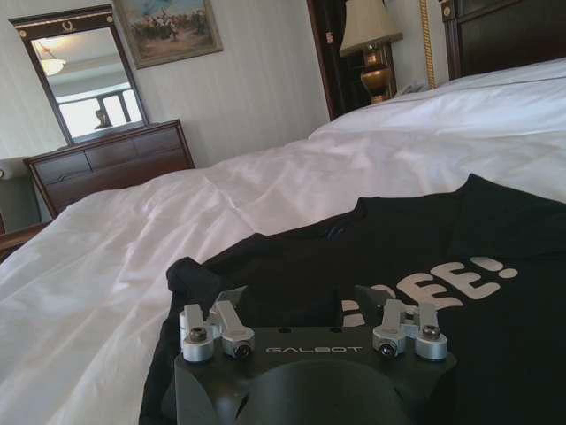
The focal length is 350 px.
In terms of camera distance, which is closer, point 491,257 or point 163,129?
point 491,257

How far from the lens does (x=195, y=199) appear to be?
835 millimetres

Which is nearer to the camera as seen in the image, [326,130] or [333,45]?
[326,130]

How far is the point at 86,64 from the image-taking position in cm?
288.8

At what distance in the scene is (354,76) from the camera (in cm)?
355.7

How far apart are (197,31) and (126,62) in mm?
697

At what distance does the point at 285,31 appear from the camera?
3.424m

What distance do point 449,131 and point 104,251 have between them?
0.901 m

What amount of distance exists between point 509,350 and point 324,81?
3656 millimetres

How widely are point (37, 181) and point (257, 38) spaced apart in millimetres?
2284

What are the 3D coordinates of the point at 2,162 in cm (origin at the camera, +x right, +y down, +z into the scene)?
(-188.7, -36.7, 231.1)

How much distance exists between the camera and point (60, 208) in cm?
265.9

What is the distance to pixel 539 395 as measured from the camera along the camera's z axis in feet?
0.632

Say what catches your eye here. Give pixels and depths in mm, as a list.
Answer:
- black fabric [424,247]: 375 mm

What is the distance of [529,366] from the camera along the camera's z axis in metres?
0.210

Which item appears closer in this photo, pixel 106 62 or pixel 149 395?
pixel 149 395

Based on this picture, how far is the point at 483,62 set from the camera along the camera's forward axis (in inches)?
74.46

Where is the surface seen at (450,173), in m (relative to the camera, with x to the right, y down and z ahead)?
(0.289, -0.077, 0.605)
